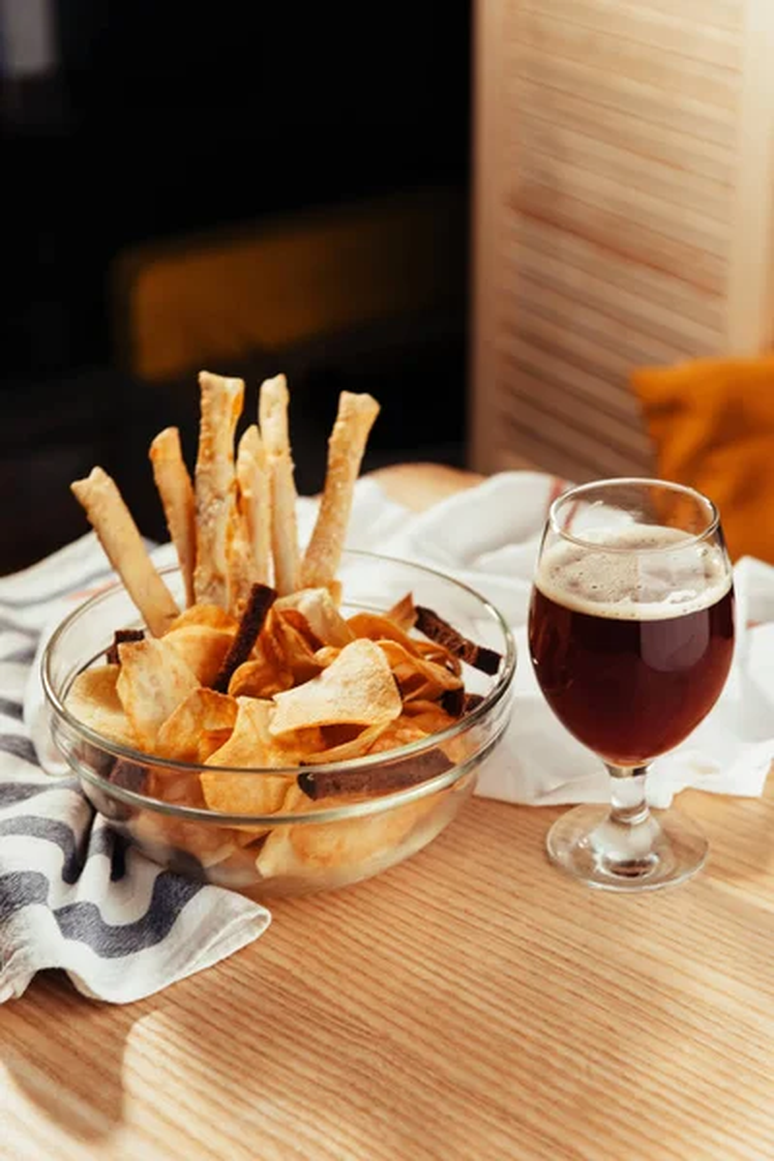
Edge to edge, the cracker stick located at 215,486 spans seventeen millimetres.
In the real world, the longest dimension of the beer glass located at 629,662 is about one hundred sixty-seven millimetres.
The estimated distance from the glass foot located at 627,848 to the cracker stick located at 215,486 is two hundred forty-four millimetres.
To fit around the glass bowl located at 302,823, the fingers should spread one hundred seventy-seven millimetres.
